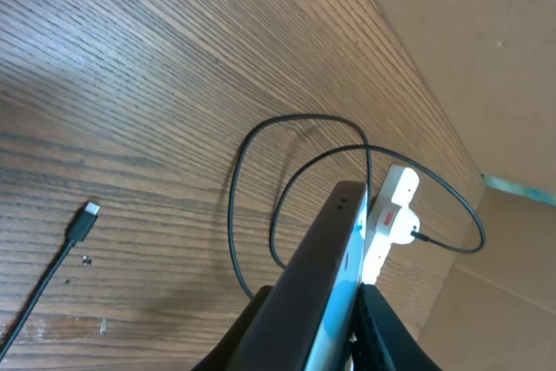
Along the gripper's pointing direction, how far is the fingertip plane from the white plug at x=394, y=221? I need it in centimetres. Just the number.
31
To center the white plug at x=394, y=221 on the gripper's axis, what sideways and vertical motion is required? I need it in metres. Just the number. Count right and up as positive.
0.12, -0.17
